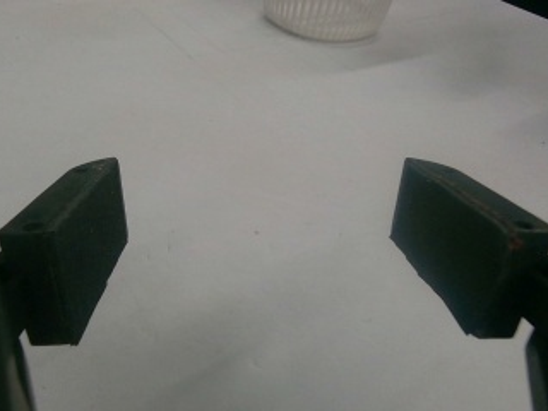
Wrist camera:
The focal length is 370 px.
Input: Determine whether the spot at pixel 161,120 or the spot at pixel 153,74 is closer to the camera.
Output: Going with the spot at pixel 161,120.
Input: Determine whether the spot at pixel 379,348 or the spot at pixel 362,161 is closer to the camera.
Output: Going with the spot at pixel 379,348.
Input: Determine whether the spot at pixel 278,228 or the spot at pixel 430,57 is closer to the camera.
Output: Going with the spot at pixel 278,228.
Input: What's the range from the camera to the spot at pixel 518,95?
Output: The spot at pixel 518,95 sits about 0.355 m away.
